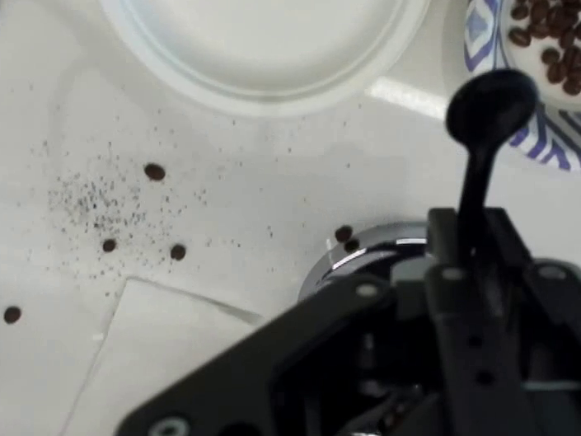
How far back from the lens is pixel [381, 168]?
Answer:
32.5 cm
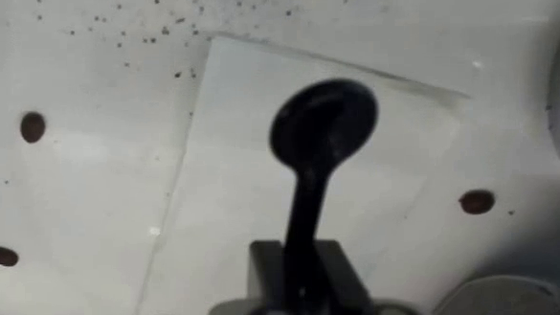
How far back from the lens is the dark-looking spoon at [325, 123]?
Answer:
14.7 cm
